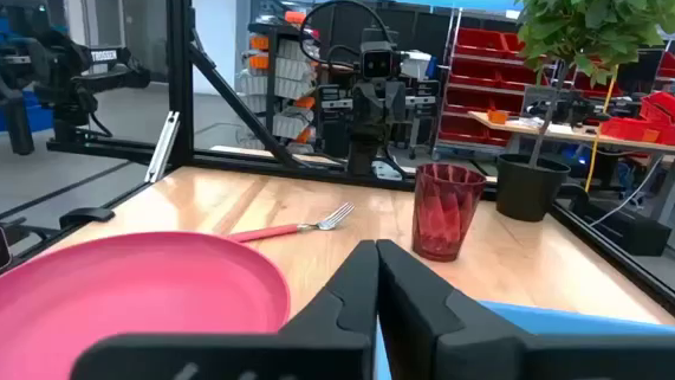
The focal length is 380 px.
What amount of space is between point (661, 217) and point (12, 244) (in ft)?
11.62

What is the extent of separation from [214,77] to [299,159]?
0.767 ft

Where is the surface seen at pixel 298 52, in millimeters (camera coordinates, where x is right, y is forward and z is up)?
(-257, 2516, 901)

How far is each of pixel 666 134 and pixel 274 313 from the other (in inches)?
111.62

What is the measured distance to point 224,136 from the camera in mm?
3425

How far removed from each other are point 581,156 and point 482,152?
3.185ft

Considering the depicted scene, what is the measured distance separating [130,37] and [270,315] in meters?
5.11

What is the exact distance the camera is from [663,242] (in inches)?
99.14

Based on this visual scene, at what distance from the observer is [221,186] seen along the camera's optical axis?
666 millimetres

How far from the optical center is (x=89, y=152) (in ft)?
2.44

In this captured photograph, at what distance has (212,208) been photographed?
0.57 meters

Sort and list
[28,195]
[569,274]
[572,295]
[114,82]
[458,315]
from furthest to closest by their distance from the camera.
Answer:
[28,195]
[114,82]
[569,274]
[572,295]
[458,315]

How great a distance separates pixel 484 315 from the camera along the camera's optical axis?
0.208 ft

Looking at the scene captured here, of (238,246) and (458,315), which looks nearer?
(458,315)

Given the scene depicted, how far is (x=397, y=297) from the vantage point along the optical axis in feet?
0.26

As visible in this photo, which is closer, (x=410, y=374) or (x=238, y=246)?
(x=410, y=374)

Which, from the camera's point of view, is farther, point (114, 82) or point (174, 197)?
point (114, 82)

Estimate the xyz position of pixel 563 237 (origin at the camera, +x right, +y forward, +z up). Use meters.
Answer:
(0.358, 0.606, -0.075)

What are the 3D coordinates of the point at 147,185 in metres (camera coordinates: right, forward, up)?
(-0.318, 0.637, 0.008)

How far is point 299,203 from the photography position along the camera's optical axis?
0.63 m

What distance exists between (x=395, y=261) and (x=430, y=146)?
4.13m

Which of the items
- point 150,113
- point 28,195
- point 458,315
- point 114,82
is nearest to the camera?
point 458,315

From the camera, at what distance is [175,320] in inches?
13.15
